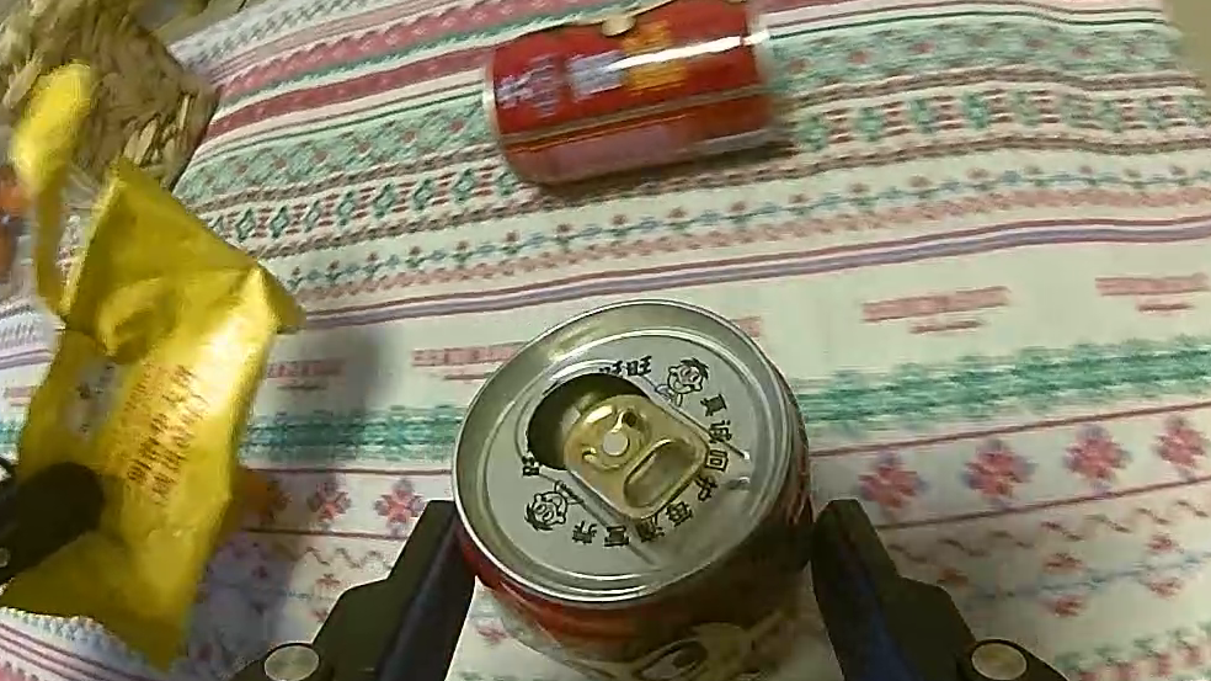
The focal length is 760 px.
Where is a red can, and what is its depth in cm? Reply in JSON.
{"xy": [672, 83], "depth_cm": 20.3}
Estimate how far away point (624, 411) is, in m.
0.099
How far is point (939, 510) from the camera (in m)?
0.174
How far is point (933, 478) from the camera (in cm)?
17.8
